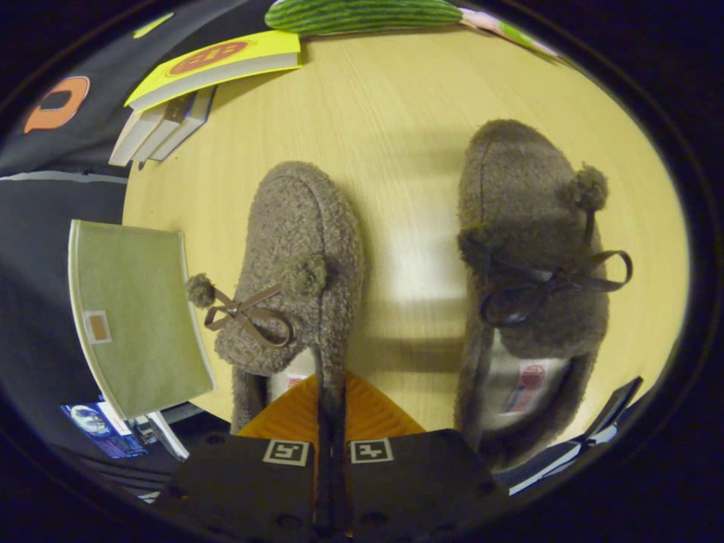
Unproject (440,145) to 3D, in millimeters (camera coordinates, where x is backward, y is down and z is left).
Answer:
(-160, -109, -63)

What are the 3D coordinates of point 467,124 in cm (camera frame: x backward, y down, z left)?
(-14.9, -13.4, -8.9)

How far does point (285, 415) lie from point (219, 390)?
0.267m

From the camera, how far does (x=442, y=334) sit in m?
0.166

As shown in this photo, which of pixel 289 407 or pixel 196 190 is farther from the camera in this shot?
pixel 196 190

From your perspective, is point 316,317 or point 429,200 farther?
point 429,200

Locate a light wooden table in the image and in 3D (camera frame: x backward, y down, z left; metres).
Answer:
(404, 136), at (-0.170, -0.125, -0.038)

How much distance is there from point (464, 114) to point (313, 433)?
25.5cm

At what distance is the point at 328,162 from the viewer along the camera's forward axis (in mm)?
195

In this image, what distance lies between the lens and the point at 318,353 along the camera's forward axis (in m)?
0.113

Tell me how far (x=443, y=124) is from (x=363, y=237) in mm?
128

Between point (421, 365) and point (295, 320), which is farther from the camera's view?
point (421, 365)

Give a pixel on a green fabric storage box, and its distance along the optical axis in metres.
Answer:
(136, 324), 0.190 metres

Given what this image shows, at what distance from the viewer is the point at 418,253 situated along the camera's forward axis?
17.1cm

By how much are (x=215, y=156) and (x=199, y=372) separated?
1.123 feet

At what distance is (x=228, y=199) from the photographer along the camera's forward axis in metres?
0.244

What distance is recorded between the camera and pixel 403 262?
176 mm

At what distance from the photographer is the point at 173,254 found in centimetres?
26.2

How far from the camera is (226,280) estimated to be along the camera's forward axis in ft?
0.807
